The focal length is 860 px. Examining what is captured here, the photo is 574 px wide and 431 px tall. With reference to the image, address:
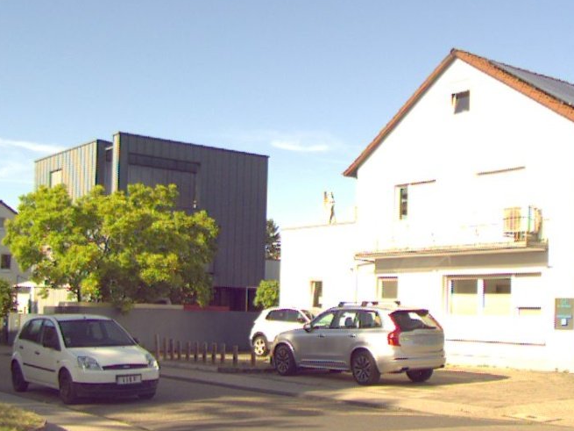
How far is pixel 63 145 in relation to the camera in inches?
1753

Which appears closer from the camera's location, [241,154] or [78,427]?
[78,427]

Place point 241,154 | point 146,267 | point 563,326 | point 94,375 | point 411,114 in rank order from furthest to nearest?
point 241,154, point 146,267, point 411,114, point 563,326, point 94,375

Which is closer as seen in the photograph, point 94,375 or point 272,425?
point 272,425

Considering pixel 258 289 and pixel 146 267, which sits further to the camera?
pixel 258 289

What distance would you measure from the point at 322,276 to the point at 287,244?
2.37 meters

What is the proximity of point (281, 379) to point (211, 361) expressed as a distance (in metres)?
3.99

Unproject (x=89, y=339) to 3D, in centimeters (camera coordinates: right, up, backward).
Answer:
(-348, -209, -1486)

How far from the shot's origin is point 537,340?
23369mm

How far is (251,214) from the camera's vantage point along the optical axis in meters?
44.7

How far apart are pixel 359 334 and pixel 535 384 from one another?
153 inches

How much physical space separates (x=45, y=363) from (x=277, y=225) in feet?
60.2

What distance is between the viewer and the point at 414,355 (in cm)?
1917

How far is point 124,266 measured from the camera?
32.1 meters

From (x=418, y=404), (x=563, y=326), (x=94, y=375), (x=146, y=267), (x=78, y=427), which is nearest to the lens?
(x=78, y=427)

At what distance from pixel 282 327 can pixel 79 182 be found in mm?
23864

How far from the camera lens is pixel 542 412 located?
14546 mm

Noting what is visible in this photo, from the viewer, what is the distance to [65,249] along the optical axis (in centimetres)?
2997

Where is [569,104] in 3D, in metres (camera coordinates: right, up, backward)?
(7.50, 2.82, -24.08)

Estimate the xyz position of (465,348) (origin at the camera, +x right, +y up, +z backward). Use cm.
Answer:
(514, -372, -2526)

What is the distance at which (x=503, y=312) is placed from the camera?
24.6 meters

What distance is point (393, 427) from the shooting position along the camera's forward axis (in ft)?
37.8

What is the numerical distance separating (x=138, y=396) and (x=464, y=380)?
7876 millimetres
